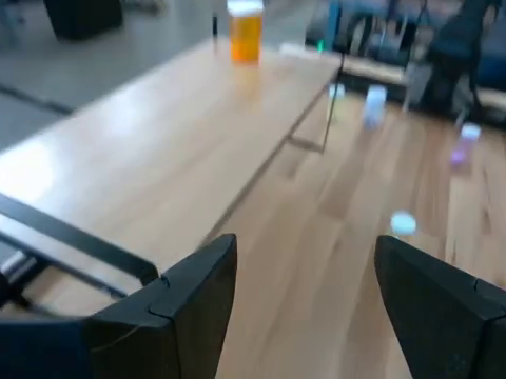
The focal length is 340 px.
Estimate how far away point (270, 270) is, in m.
0.392
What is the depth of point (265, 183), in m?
0.499
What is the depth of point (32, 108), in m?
2.061
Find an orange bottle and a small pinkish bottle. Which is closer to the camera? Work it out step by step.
Orange bottle: at (245, 53), depth ≈ 44.8 cm
Small pinkish bottle: at (470, 133), depth ≈ 53.3 cm
Depths: 44.8 < 53.3
Answer: orange bottle
